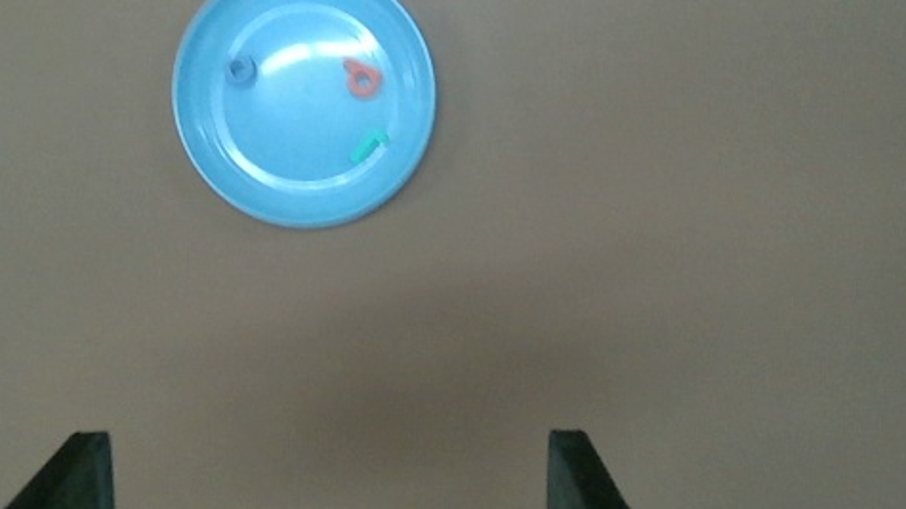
With the gripper as reference, the blue plate @ (304, 96) sits to the left.
Moving straight along its axis, the tool tip reaches the level of the blue plate @ (304, 96) after 41.8 cm.
The up/down offset of the blue plate @ (304, 96) from the tool axis, in the gripper's frame, is 8.1 cm up.
